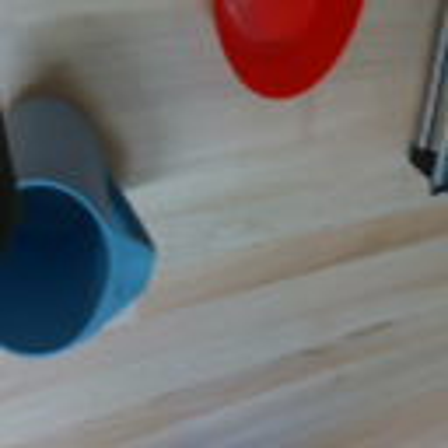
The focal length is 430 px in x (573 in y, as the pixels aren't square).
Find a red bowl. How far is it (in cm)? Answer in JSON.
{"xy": [278, 50], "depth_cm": 36.2}
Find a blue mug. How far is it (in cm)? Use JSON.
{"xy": [78, 253], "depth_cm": 33.4}
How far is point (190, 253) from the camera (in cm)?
41.5
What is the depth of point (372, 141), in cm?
42.5
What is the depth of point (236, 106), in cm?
37.8
